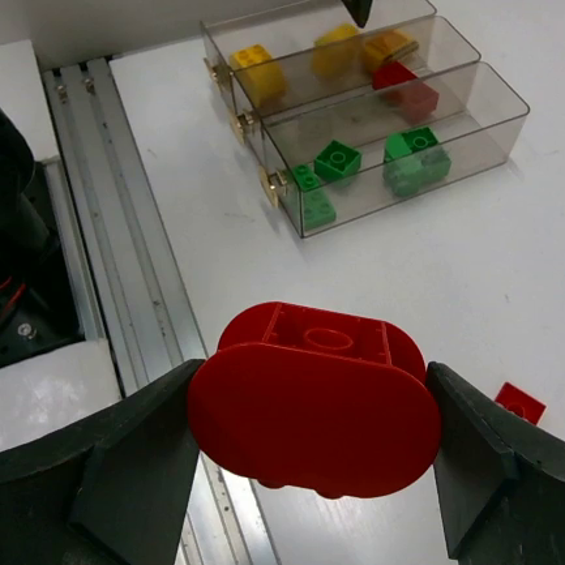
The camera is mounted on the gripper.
Moving straight at a fixed speed, which of the rounded red lego at (311, 398) or the green lego at (319, 212) would take the camera more seconds to touch? the green lego
If the rounded red lego at (311, 398) and the yellow brick at (261, 77) were slid sideways until both sat on one line of sight from the camera, which would block the view of the other, the yellow brick at (261, 77) or the rounded red lego at (311, 398)? the rounded red lego
